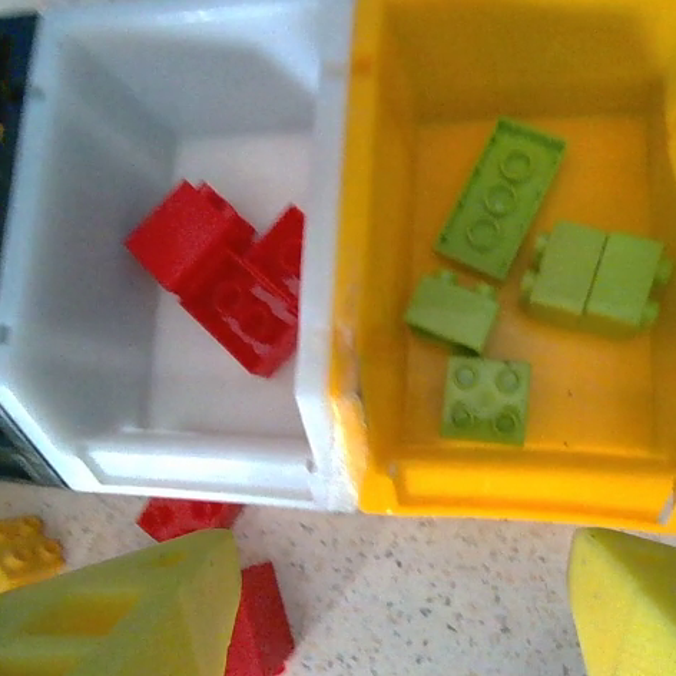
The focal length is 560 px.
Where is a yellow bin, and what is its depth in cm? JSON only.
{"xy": [648, 426], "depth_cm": 21.8}
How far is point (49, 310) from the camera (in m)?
0.204
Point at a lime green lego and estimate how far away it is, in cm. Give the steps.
Position in the image: (493, 215)
Edges: (468, 266), (534, 129)
Apparent size = √((534 - 468)² + (266 - 129)²) = 152 px
True size ≈ 6.3 cm
Distance from the camera = focal length × true size / apparent size = 560 × 6.3 / 152 = 23.2 cm
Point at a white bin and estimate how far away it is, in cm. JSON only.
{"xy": [149, 96], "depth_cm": 24.0}
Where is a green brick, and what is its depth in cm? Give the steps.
Position in the image: (486, 397)
Edges: (444, 396), (528, 404)
Apparent size = √((528 - 444)² + (404 - 396)²) = 84 px
True size ≈ 3.1 cm
Distance from the camera = focal length × true size / apparent size = 560 × 3.1 / 84 = 20.7 cm
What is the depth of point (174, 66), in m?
0.222
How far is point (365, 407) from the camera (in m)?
0.169
